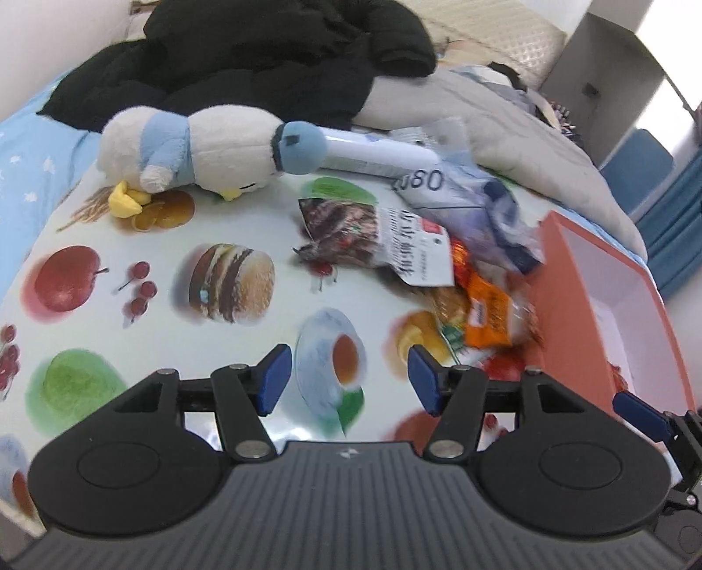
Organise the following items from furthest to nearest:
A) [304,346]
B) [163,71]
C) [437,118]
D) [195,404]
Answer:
[437,118] > [163,71] > [304,346] > [195,404]

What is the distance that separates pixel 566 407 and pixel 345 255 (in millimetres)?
296

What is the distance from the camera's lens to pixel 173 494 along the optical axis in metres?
0.042

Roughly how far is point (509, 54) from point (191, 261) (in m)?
1.969

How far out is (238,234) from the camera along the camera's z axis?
35.3cm

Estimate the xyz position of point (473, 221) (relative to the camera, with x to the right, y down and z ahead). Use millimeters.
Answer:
(155, -69, 392)

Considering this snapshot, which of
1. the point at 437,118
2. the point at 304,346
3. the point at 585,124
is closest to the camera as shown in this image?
the point at 304,346

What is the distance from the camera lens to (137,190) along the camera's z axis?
0.301m

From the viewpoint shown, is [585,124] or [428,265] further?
[585,124]

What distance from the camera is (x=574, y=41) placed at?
1.222 m

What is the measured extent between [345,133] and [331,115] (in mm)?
109

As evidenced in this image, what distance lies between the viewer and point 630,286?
0.467 meters

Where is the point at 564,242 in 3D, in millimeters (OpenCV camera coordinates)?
(272, -43, 353)

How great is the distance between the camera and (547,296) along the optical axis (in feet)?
1.186

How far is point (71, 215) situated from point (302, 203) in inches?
11.60

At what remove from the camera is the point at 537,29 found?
4.045 feet

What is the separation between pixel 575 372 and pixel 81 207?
59.9cm

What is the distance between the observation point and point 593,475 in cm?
4.2

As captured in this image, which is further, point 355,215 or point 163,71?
point 163,71

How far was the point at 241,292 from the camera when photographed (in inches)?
12.29

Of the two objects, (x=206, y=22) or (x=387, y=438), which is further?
(x=206, y=22)

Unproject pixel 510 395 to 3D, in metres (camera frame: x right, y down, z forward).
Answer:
(0.050, 0.038, 0.089)

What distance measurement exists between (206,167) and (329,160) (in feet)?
0.608
